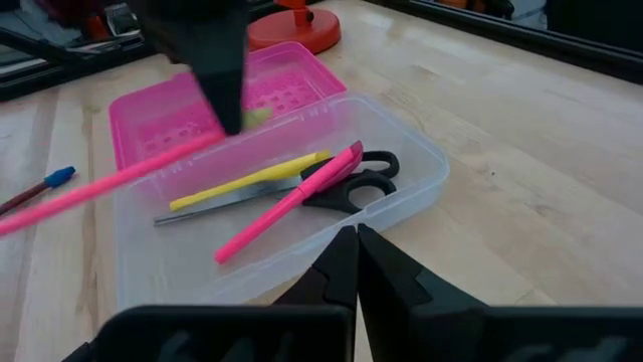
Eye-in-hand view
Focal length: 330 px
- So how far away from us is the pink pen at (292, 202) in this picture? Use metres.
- Looks like 0.233 metres.
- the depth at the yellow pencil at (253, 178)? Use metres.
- Maybe 0.265 metres.
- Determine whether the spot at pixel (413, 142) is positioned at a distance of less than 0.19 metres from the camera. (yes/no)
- no
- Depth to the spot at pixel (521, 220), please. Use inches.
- Estimated at 8.5 inches.
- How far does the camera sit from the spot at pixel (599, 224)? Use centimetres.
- 20.6 centimetres from the camera.
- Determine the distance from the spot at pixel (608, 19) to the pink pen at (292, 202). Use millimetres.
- ~2306 millimetres
